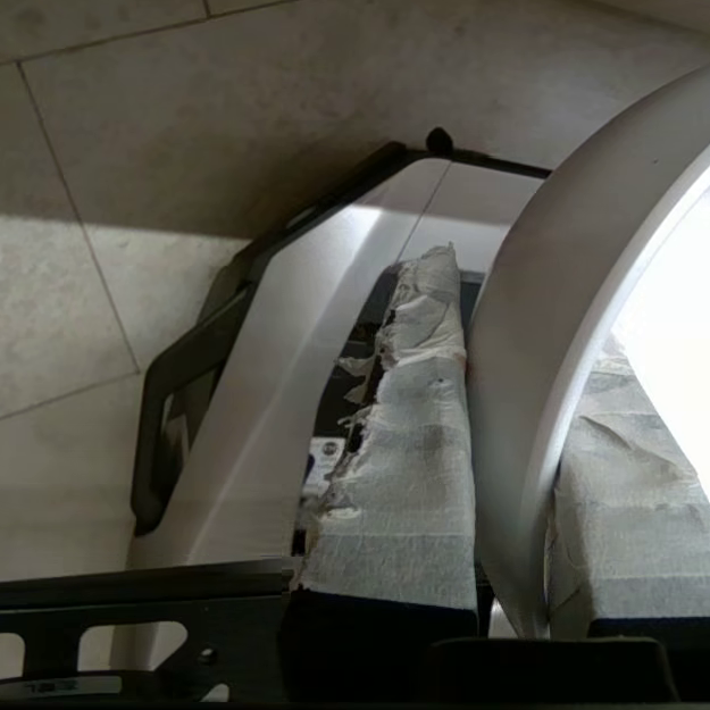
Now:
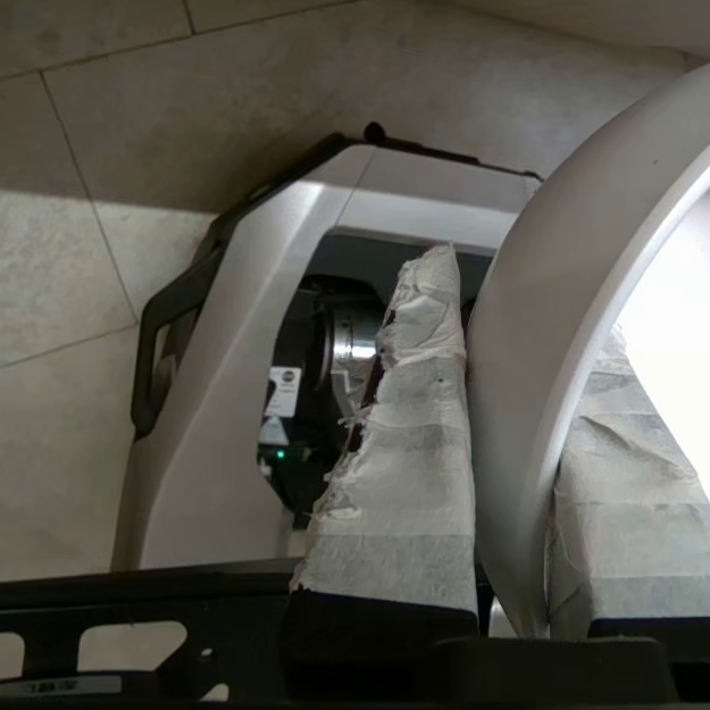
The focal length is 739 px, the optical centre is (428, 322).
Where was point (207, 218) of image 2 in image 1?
[226, 245]
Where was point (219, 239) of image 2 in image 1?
[247, 278]
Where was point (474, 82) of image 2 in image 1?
[543, 78]
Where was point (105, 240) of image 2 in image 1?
[99, 271]
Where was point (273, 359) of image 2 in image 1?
[314, 428]
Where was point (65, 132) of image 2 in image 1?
[49, 138]
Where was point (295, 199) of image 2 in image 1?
[347, 228]
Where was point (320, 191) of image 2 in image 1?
[378, 218]
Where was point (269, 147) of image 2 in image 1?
[300, 156]
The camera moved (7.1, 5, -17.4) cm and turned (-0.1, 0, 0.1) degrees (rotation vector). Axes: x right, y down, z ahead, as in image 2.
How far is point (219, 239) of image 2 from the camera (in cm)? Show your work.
In image 1: (247, 278)
Lens distortion: small
Corrected for the turn = (247, 278) rotated by (0.1, 0, -0.1) degrees = (247, 277)
Disparity in y = 277 - 239 = 38 px
Pixels from centre = 277 - 322 = -45 px
Depth = (focal length · move down - pixels from centre · move ahead) / disparity = (739 · 5 - (-45) · (-17.4)) / 38 = (3695 - 783) / 38 = 2912 / 38 = 76.6 cm
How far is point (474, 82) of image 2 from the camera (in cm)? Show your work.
In image 1: (543, 78)
Lens distortion: small
Corrected for the turn = (543, 78) rotated by (0.1, 0, -0.1) degrees = (543, 76)
Disparity in x = 543 - 474 = 69 px
Pixels from centre = 543 - 428 = 115 px
Depth = (focal length · move right - pixels from centre · move ahead) / disparity = (739 · 7.1 - 115 · (-17.4)) / 69 = (5246.9 - (-2001)) / 69 = 7247.9 / 69 = 105.0 cm
